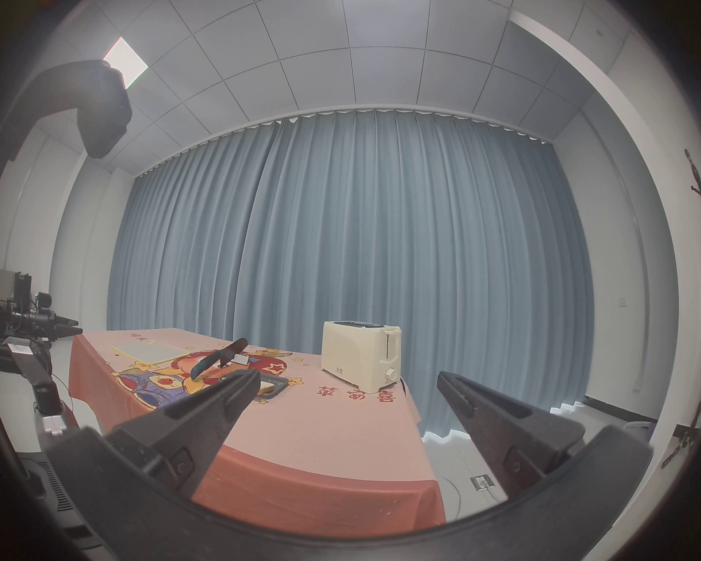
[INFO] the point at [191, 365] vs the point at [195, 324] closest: the point at [191, 365]
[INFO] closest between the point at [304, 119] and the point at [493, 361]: the point at [493, 361]
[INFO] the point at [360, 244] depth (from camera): 4.3 feet
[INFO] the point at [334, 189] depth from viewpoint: 4.6 feet
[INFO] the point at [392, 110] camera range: 4.8 feet
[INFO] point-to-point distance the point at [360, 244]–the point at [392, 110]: 4.9 feet
